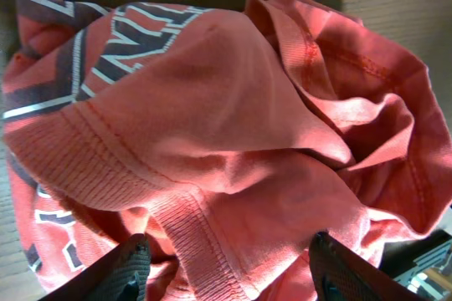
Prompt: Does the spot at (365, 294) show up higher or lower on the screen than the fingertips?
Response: lower

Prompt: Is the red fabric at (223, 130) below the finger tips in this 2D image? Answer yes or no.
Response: no

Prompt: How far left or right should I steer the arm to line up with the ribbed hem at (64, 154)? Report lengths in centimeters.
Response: 3.9 centimeters left

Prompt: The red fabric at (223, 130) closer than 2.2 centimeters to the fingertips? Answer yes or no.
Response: no

